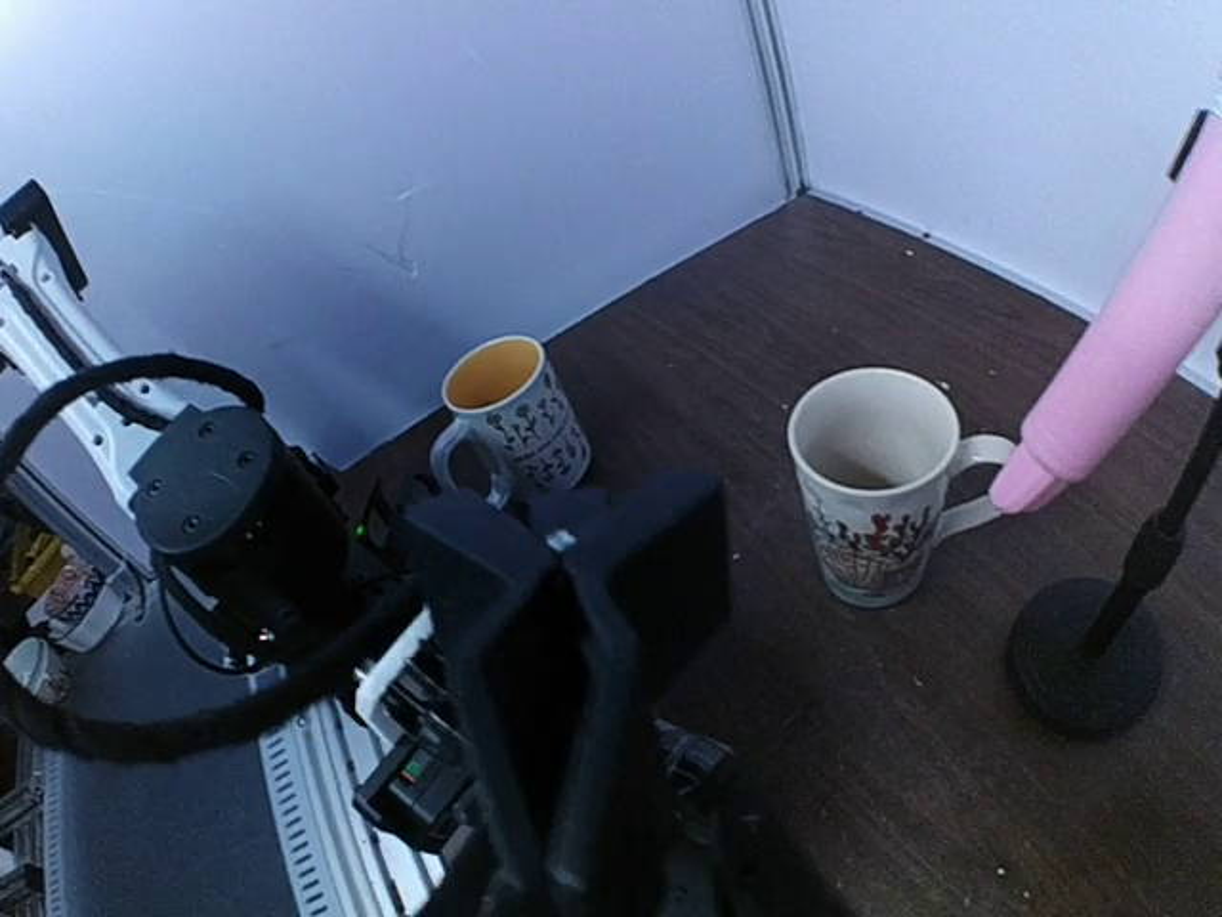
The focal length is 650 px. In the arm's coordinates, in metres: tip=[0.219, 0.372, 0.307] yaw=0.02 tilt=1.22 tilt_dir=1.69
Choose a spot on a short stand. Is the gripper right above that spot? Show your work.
Short stand: at (1083, 654)
Spot straight below the gripper: below the image
Error right in the image ≈ 0.212 m
Error up in the image ≈ 0.109 m
Image right, in the arm's axes = (cos(yaw), sin(yaw)) = (cos(0.02), sin(0.02)) = (1.000, 0.020)
Image up, in the arm's axes = (-sin(yaw), cos(yaw)) = (-0.020, 1.000)
Move = error right × image right + error up × image up = 0.212 × (1.000, 0.020) + 0.109 × (-0.020, 1.000) = (0.210, 0.113) m
Target = tip + move = (0.219, 0.372) + (0.210, 0.113) = (0.429, 0.485) m
Length of the move = √(0.210² + 0.113²) = 0.238 m
Lined up (within 0.02 m)? 0.238 ≥ 0.02, so no
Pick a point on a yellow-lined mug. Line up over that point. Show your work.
Yellow-lined mug: at (531, 428)
Spot straight below the gripper: below the image
Error right in the image ≈ -0.127 m
Error up in the image ≈ 0.338 m
Image right, in the arm's axes = (cos(yaw), sin(yaw)) = (cos(0.02), sin(0.02)) = (1.000, 0.020)
Image up, in the arm's axes = (-sin(yaw), cos(yaw)) = (-0.020, 1.000)
Move = error right × image right + error up × image up = -0.127 × (1.000, 0.020) + 0.338 × (-0.020, 1.000) = (-0.134, 0.335) m
Target = tip + move = (0.219, 0.372) + (-0.134, 0.335) = (0.085, 0.707) m
Length of the move = √((-0.134)² + 0.335²) = 0.361 m
Lined up before the move (within 0.02 m)? 0.361 ≥ 0.02, so no
